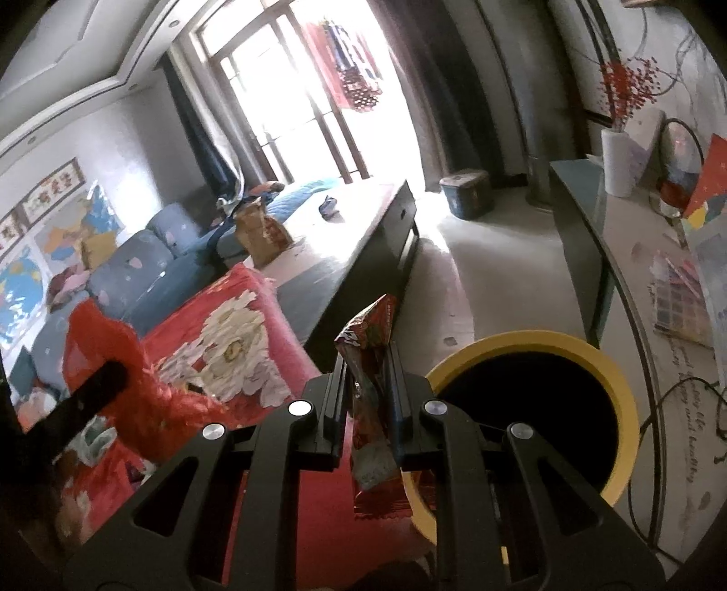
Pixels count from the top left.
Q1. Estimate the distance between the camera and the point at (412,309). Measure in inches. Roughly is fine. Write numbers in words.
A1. Forty-seven inches.

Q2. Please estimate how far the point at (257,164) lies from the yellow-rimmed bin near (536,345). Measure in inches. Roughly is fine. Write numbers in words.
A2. One hundred fourteen inches.

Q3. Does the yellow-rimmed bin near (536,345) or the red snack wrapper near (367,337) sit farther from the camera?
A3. The yellow-rimmed bin.

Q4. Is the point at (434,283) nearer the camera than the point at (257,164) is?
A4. Yes.

